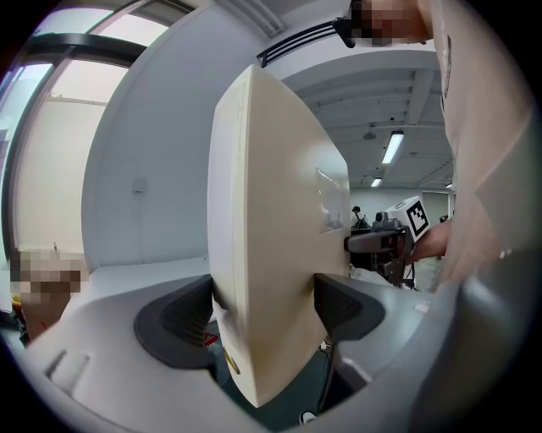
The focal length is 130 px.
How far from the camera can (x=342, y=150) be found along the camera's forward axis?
265.3cm

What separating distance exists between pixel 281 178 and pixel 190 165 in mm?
1081

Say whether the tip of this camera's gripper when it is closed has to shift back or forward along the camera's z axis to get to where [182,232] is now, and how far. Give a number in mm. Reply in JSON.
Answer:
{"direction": "forward", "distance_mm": 727}

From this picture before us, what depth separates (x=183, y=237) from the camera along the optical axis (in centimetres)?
84.2

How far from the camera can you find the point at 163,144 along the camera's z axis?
0.680 meters

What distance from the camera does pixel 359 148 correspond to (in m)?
2.413

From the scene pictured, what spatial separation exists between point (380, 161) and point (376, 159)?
0.795 feet

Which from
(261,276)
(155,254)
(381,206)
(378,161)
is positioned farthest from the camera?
(381,206)

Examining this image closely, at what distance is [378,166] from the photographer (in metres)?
3.019

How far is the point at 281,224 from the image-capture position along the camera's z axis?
0.226 feet

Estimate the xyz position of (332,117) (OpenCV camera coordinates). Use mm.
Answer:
(1020, -1610, 1697)

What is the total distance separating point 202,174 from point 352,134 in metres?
2.716

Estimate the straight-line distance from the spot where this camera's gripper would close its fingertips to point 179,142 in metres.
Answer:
1.135

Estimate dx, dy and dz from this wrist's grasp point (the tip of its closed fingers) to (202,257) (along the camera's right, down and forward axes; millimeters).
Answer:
(-497, 256, 723)

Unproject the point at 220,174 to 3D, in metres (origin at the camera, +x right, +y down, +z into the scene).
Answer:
(-0.028, -0.023, 0.068)

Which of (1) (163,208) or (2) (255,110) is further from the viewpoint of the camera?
(1) (163,208)

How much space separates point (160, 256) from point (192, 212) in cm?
40.1

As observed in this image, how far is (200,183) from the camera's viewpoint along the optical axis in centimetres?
94.5

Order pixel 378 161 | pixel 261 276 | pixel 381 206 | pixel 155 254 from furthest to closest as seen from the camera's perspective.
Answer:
1. pixel 381 206
2. pixel 378 161
3. pixel 155 254
4. pixel 261 276

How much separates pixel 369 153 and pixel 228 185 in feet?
12.449

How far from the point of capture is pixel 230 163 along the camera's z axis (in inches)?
2.36

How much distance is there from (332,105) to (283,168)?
2.265 meters

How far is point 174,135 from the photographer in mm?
726

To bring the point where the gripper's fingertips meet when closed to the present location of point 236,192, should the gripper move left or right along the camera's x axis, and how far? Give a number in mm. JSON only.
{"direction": "left", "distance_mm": 23}

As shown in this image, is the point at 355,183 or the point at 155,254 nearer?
the point at 155,254

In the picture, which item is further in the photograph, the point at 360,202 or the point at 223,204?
the point at 360,202

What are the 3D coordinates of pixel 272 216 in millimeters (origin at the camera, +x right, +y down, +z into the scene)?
(1, 1, 65)
